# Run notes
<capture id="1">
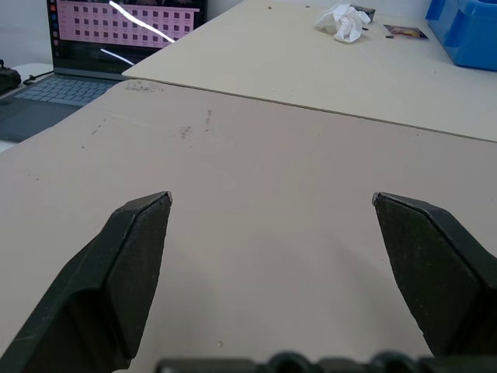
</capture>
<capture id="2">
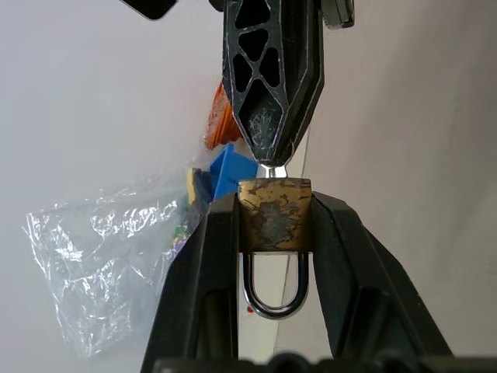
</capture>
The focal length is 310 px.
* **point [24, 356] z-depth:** 48 cm
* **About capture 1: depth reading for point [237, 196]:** 15 cm
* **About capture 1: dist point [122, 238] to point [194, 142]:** 13 cm
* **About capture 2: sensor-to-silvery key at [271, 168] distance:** 11 cm
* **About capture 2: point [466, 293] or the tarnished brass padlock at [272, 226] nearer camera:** The tarnished brass padlock at [272, 226]
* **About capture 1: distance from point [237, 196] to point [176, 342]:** 8 cm
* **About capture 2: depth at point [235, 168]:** 48 cm
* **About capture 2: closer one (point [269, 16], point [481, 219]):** Point [269, 16]
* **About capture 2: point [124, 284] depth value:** 49 cm
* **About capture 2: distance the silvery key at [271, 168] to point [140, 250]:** 46 cm
